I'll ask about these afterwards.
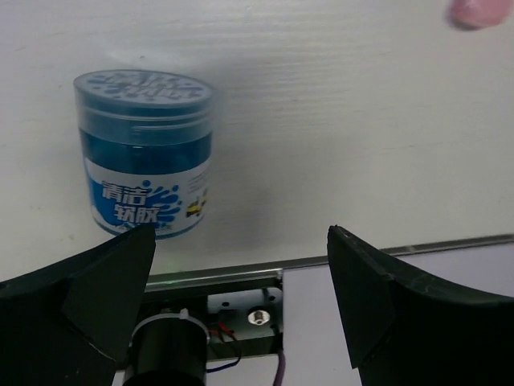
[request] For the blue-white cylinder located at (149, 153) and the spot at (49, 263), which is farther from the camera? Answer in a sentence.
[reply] In terms of distance to the camera, between the blue-white cylinder located at (149, 153) and the spot at (49, 263) the larger belongs to the spot at (49, 263).
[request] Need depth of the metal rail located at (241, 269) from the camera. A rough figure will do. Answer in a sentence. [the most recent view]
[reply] The metal rail located at (241, 269) sits 26 centimetres from the camera.
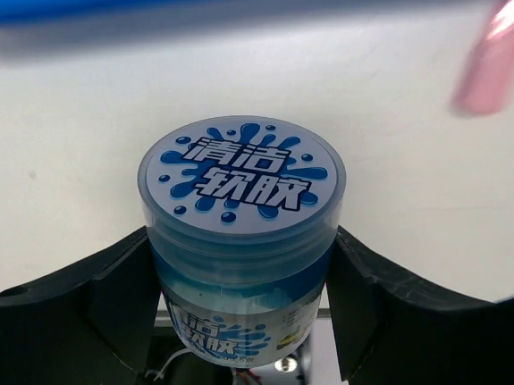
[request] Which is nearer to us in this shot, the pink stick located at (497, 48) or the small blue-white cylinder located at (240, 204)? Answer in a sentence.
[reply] Of the two, the pink stick located at (497, 48) and the small blue-white cylinder located at (240, 204), the one nearest the camera is the small blue-white cylinder.
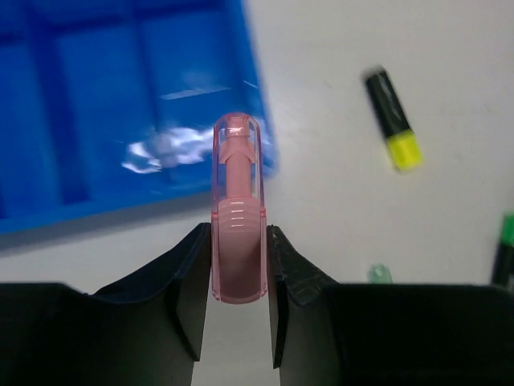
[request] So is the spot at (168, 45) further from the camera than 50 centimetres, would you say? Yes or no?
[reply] No.
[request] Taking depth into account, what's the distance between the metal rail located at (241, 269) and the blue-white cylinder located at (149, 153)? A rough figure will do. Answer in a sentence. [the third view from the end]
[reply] The actual distance between the metal rail located at (241, 269) and the blue-white cylinder located at (149, 153) is close to 15 centimetres.
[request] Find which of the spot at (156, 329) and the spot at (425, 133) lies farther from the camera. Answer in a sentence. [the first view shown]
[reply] Measured from the camera, the farther of the spot at (156, 329) and the spot at (425, 133) is the spot at (156, 329).
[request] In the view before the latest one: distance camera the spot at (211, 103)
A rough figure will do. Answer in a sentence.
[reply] Relative to the camera, the spot at (211, 103) sits at a depth of 25 centimetres.
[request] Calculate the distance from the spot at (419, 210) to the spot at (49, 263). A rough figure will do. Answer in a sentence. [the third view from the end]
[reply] A straight line from the spot at (419, 210) to the spot at (49, 263) would be 29 centimetres long.
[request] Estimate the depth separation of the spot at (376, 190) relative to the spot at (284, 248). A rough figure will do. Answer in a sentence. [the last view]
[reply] Taking the spot at (284, 248) as the reference, the spot at (376, 190) is farther away by 22 centimetres.
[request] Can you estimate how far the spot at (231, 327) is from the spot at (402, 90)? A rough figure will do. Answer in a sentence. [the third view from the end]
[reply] The direct distance between the spot at (402, 90) and the spot at (231, 327) works out to 24 centimetres.
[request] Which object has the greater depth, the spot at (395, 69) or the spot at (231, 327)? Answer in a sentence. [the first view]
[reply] Comparing the spot at (395, 69) with the spot at (231, 327), the object at greater depth is the spot at (231, 327).
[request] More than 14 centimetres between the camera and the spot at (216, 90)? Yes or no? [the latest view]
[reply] Yes.
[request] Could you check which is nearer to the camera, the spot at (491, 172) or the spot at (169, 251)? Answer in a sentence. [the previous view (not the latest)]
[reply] Of the spot at (491, 172) and the spot at (169, 251), nearest the camera position is the spot at (169, 251).
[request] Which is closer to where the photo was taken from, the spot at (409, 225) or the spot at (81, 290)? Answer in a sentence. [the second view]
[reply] In the comparison between the spot at (409, 225) and the spot at (81, 290), the closer to the camera is the spot at (81, 290).
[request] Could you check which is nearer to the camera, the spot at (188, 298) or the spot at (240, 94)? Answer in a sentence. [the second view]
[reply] Out of the spot at (188, 298) and the spot at (240, 94), closest to the camera is the spot at (188, 298).
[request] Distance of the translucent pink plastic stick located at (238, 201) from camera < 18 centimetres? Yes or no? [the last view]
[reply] Yes.
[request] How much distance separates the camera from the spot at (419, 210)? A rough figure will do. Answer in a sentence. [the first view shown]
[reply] The spot at (419, 210) is at a depth of 24 centimetres.
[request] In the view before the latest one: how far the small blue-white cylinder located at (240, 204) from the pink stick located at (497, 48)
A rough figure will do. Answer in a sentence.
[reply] The actual distance between the small blue-white cylinder located at (240, 204) and the pink stick located at (497, 48) is close to 24 centimetres.
